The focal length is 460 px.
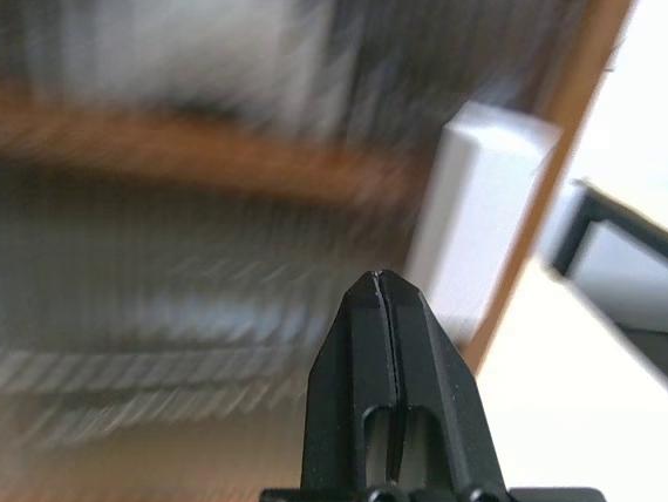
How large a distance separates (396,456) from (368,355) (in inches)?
0.63

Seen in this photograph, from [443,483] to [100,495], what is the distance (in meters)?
0.169

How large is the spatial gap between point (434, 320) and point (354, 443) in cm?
2.8

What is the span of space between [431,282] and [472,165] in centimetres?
3.2

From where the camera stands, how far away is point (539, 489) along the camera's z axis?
6.0 cm

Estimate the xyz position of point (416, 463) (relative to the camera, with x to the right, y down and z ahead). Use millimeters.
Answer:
(12, 32, 68)

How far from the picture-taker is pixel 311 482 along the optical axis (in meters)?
0.062

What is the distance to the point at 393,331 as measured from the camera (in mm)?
78

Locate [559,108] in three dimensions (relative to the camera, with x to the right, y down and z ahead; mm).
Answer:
(59, -37, 120)

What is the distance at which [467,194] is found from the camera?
0.113m

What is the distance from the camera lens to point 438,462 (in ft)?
0.207

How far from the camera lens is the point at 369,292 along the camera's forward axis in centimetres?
9.0

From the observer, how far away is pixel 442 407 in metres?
0.066

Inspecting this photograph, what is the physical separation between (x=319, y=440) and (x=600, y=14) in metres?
0.115

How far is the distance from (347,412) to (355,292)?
2.7 centimetres

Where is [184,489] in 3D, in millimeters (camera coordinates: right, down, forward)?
(-60, 96, 183)

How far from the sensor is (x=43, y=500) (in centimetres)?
17.2

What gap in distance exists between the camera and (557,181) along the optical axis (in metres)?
0.121
